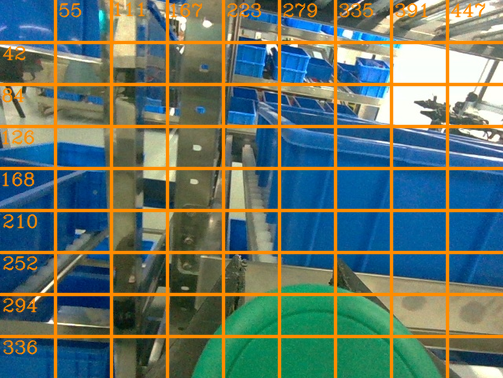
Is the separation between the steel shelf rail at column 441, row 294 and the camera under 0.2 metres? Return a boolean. False
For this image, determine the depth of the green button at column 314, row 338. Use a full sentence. From the viewpoint of this photo, the green button at column 314, row 338 is 0.060 metres away.
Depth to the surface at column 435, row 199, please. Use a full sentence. The surface at column 435, row 199 has a depth from the camera of 0.352 metres.
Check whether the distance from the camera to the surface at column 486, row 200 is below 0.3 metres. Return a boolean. False
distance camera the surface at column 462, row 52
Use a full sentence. The distance from the camera to the surface at column 462, row 52 is 1.091 metres.
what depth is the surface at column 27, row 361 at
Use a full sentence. From the look of it, the surface at column 27, row 361 is 0.628 metres from the camera.
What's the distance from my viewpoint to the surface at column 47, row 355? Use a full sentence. From the viewpoint of this photo, the surface at column 47, row 355 is 0.625 metres away.
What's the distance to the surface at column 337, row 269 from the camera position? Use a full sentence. Along the camera's viewing axis, the surface at column 337, row 269 is 0.095 metres out.
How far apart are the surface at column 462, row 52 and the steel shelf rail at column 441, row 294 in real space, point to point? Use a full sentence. The steel shelf rail at column 441, row 294 lies at a distance from the surface at column 462, row 52 of about 1.068 metres.
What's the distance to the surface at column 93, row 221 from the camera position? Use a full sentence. In this image, the depth of the surface at column 93, row 221 is roughly 0.788 metres.
